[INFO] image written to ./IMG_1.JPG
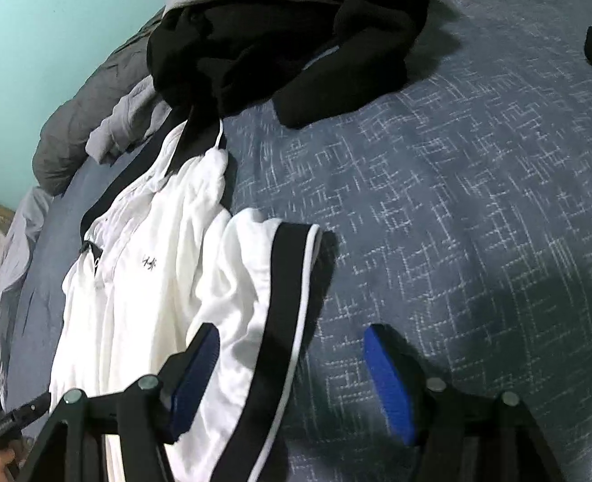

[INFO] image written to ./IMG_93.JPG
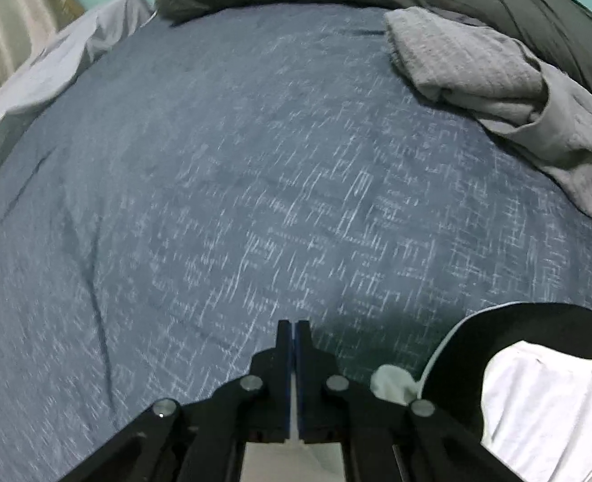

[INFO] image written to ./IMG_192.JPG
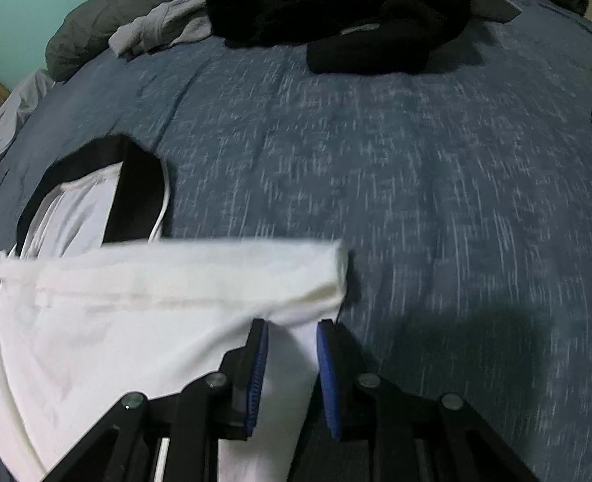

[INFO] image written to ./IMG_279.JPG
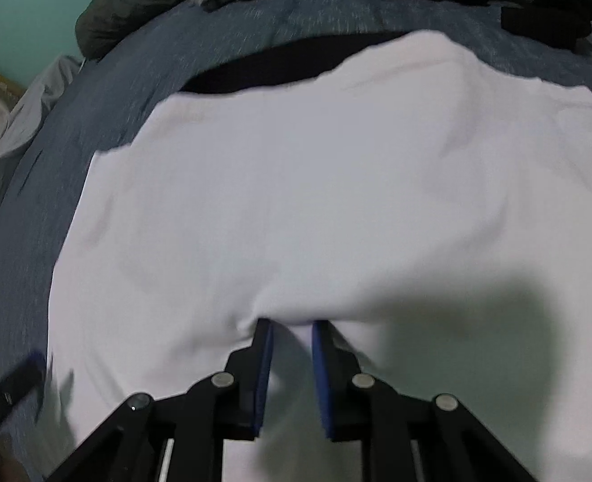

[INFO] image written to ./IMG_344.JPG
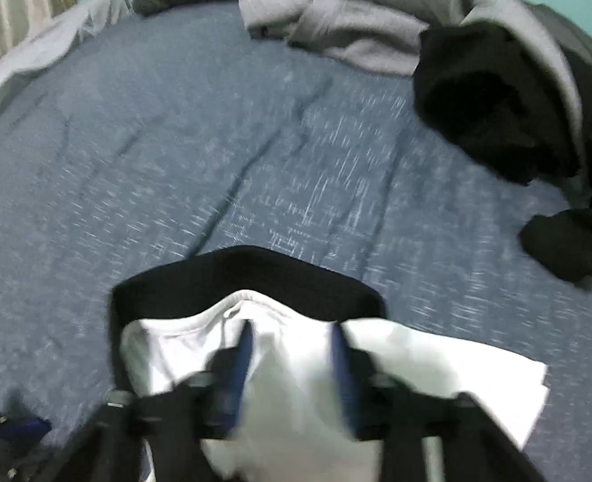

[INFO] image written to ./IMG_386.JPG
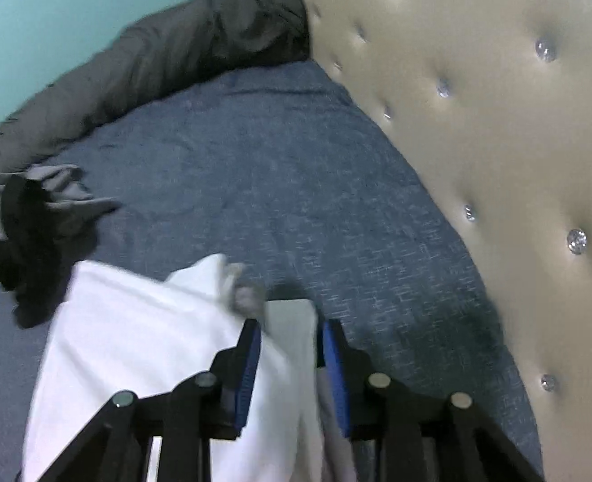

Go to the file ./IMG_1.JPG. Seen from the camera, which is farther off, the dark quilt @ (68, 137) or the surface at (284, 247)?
the dark quilt @ (68, 137)
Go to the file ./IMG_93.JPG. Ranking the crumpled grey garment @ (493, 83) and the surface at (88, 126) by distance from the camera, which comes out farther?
the surface at (88, 126)
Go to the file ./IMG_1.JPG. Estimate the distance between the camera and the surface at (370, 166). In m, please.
0.148 m
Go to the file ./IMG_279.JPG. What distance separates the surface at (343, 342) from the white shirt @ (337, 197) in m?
0.064 m
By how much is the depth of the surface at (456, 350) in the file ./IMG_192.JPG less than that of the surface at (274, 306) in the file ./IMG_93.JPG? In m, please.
0.051 m
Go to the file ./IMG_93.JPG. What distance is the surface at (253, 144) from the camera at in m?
0.215 m
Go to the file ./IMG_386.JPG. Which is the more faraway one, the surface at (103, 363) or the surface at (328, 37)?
the surface at (328, 37)
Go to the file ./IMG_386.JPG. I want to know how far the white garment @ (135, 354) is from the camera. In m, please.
0.136 m
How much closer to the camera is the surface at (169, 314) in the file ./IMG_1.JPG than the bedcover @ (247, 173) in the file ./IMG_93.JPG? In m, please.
0.047 m
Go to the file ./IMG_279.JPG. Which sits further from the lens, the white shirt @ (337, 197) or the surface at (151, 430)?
the white shirt @ (337, 197)
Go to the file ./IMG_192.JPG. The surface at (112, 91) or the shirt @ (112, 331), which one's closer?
the shirt @ (112, 331)
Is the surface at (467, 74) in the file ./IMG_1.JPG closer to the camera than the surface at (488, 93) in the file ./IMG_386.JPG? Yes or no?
yes
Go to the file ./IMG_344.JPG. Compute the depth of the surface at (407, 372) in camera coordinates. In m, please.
0.136 m
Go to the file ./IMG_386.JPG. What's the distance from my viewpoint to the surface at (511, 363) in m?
0.184 m
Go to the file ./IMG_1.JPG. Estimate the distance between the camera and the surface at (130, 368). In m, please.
0.150 m
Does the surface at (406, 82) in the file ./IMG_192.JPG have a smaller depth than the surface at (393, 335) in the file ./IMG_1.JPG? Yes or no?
no
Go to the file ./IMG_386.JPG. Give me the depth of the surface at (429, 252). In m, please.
0.264 m
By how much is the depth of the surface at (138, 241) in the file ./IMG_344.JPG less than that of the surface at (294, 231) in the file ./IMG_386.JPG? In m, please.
0.131 m
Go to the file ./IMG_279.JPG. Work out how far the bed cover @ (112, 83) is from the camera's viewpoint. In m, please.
0.390 m
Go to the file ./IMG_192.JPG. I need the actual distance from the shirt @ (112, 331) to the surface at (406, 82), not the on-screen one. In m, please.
0.271 m
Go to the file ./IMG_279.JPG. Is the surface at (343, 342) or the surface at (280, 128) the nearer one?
the surface at (343, 342)
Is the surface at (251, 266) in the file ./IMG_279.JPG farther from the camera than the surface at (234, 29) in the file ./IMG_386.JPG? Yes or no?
no
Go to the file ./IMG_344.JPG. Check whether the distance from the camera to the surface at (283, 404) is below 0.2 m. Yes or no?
yes
